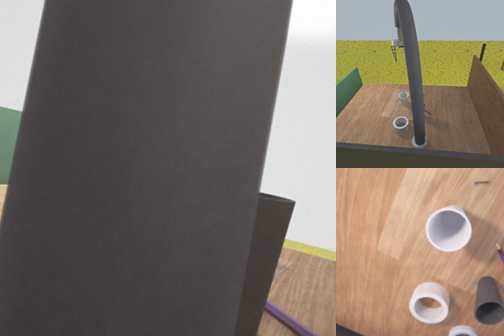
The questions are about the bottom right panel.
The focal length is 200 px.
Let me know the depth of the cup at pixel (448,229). 43.6 centimeters.
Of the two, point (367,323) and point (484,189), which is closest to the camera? Point (484,189).
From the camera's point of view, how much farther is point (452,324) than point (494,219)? 14.6 centimeters.
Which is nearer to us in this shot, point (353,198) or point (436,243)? Point (436,243).
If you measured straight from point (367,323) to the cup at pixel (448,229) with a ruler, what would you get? 42.4 centimeters.
